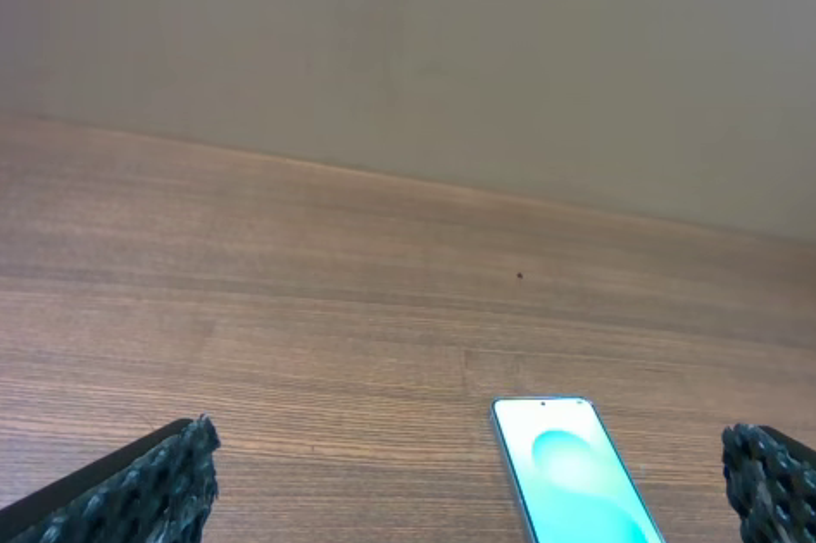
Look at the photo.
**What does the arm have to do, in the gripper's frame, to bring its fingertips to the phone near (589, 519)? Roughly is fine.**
0.06 m right, then 0.18 m down, then 0.13 m forward

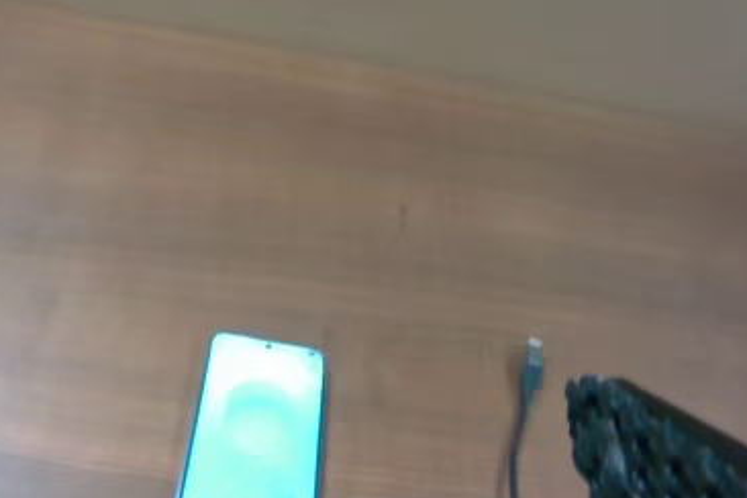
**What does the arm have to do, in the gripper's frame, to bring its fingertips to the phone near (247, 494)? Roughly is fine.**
0.02 m left, then 0.22 m down, then 0.16 m forward

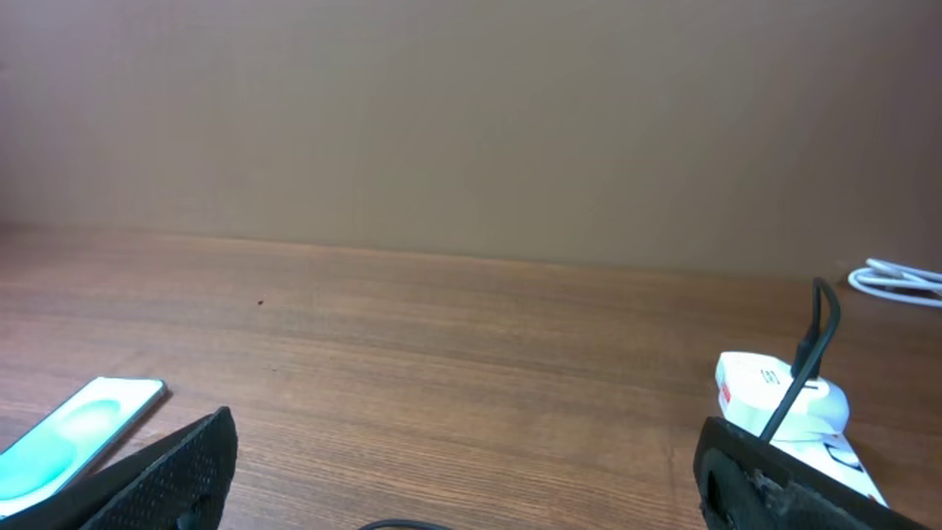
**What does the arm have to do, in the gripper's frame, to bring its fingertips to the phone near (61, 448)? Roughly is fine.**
0.29 m left, then 0.19 m down, then 0.18 m forward

